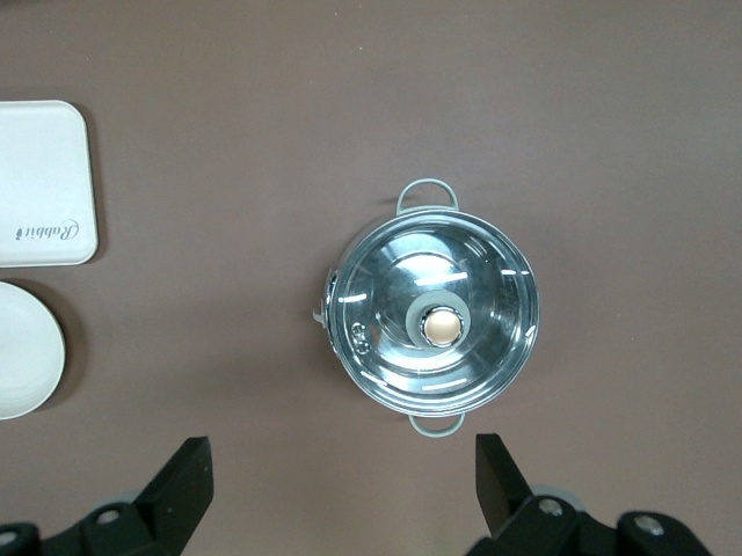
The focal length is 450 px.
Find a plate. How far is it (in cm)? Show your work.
Pixel: (31, 341)
Endpoints: (32, 295), (32, 410)
Size in pixels = 410 − 295 = 115 px
Real size ≈ 16.0 cm
Distance from the camera = focal length × real size ÷ size in pixels = 450 × 16.0 ÷ 115 = 62.6 cm
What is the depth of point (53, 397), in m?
0.640
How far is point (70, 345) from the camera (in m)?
0.634
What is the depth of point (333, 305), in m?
0.523
